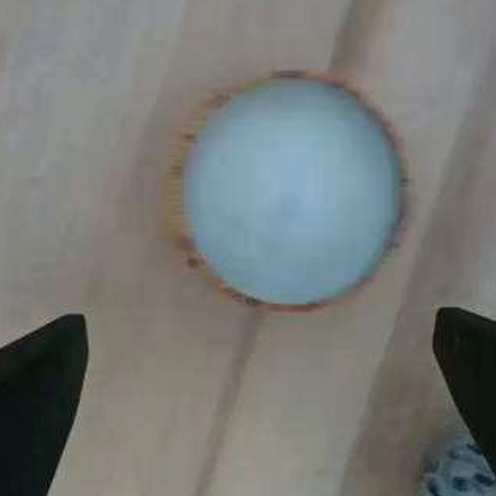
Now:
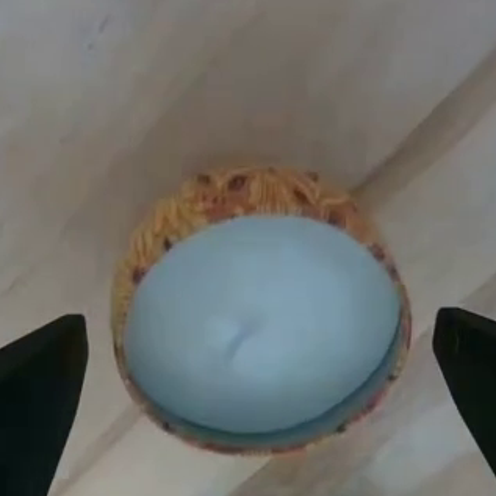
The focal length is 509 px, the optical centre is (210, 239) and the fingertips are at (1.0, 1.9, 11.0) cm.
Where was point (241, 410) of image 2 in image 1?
[306, 282]
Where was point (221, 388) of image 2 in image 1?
[282, 270]
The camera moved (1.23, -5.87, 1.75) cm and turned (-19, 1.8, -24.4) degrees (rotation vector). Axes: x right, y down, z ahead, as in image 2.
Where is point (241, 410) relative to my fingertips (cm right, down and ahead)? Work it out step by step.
Match in image 1: (306, 282)
Lens distortion: small
Corrected for the turn = (306, 282) rotated by (19, -1.8, 24.4) degrees = (301, 149)
Disparity in y = 149 - 410 = -261 px
Pixels from centre = 149 - 239 = -90 px
Depth = (focal length * move down - pixels from centre * move ahead) / disparity = (509 * (-5.87) - (-90) * 1.75) / (-261) = (-2987.83 - (-157.5)) / (-261) = -2830.33 / (-261) = 10.8 cm
Right of the camera = (x - centre x) * depth / focal length = (241 - 210) * 10.8 / 509 = 0.7 cm
Down from the camera = (y - centre y) * depth / focal length = (410 - 239) * 10.8 / 509 = 3.6 cm
From the fingertips = (right, down, depth) - fingertips = (0.7, 3.6, 10.8) - (1.0, 1.9, 11.0) = (-0.3, 1.7, -0.2) cm
Between the fingers? maybe
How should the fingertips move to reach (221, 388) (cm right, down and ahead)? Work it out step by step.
Match in image 1: (282, 270)
Lens distortion: small
Corrected for the turn = (282, 270) rotated by (19, -1.8, 24.4) degrees = (284, 128)
Disparity in y = 128 - 388 = -260 px
Pixels from centre = 128 - 239 = -111 px
Depth = (focal length * move down - pixels from centre * move ahead) / disparity = (509 * (-5.87) - (-111) * 1.75) / (-260) = (-2987.83 - (-194.25)) / (-260) = -2793.58 / (-260) = 10.7 cm
Right of the camera = (x - centre x) * depth / focal length = (221 - 210) * 10.7 / 509 = 0.2 cm
Down from the camera = (y - centre y) * depth / focal length = (388 - 239) * 10.7 / 509 = 3.1 cm
From the fingertips = (right, down, depth) - fingertips = (0.2, 3.1, 10.7) - (1.0, 1.9, 11.0) = (-0.8, 1.2, -0.3) cm
Between the fingers? maybe
